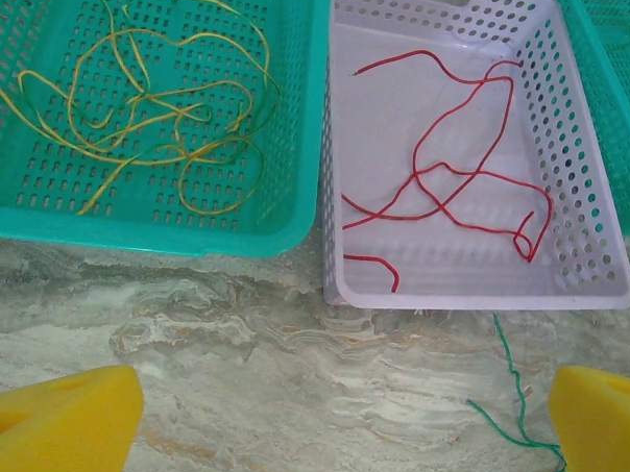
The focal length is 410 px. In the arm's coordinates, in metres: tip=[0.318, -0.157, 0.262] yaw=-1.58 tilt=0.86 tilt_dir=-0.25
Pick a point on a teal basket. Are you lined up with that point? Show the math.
Teal basket: at (49, 22)
Spot straight below the gripper: (261, 395)
Gap right in the picture ≈ -0.206 m
Gap up in the picture ≈ 0.301 m
Picture right, in the arm's axes = (cos(yaw), sin(yaw)) = (cos(-1.58), sin(-1.58)) = (-0.009, -1.000)
Picture up, in the arm's axes = (-sin(yaw), cos(yaw)) = (1.000, -0.009)
Move = gap right · picture right + gap up · picture up = -0.206 · (-0.009, -1.000) + 0.301 · (1.000, -0.009) = (0.303, 0.203) m
Target = tip + move = (0.318, -0.157) + (0.303, 0.203) = (0.621, 0.046) m
Length of the move = √(0.303² + 0.203²) = 0.365 m
Lined up (within 0.02 m)? 0.365 ≥ 0.02, so no
